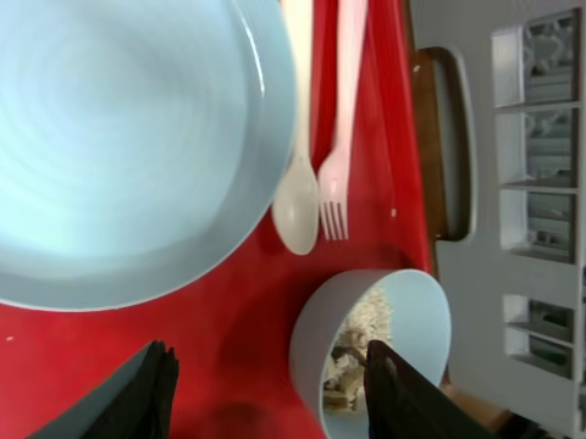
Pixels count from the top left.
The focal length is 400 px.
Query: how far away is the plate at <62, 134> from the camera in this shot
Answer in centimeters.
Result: Close to 16.0 cm.
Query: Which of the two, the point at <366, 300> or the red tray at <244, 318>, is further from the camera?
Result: The point at <366, 300> is farther.
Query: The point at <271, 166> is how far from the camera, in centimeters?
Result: 20.8 cm or so.
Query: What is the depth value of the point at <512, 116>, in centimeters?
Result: About 26.5 cm from the camera.
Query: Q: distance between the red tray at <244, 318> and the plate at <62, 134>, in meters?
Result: Around 0.136 m.
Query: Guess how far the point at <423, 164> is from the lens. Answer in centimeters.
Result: Close to 30.9 cm.
